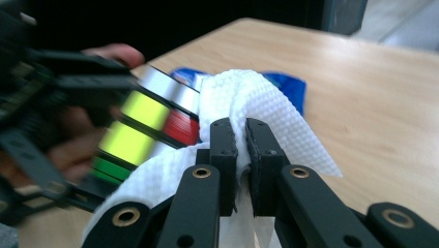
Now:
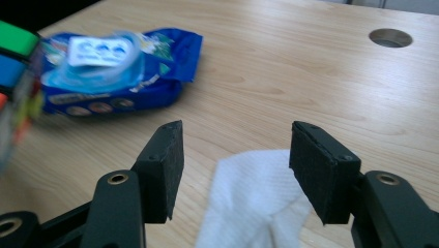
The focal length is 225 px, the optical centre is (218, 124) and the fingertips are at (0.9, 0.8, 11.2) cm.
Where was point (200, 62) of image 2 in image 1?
[305, 108]
